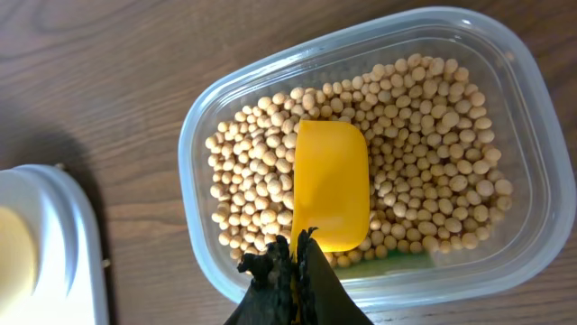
Prompt: Compute the depth of the bright yellow plastic scoop in camera coordinates.
1: 10 inches 2: 5 inches
Response: 2

Prompt: How far off is the bright yellow plastic scoop @ 331,161 from the scale @ 42,194?
1: 26 inches 2: 10 inches 3: 16 inches
Response: 2

Prompt: Compute the real length of the bright yellow plastic scoop.
1: 2 inches 2: 10 inches 3: 5 inches 4: 20 inches
Response: 1

Prompt: Find the distance between the scale and the camera.
1: 9 inches 2: 20 inches 3: 44 inches
Response: 1

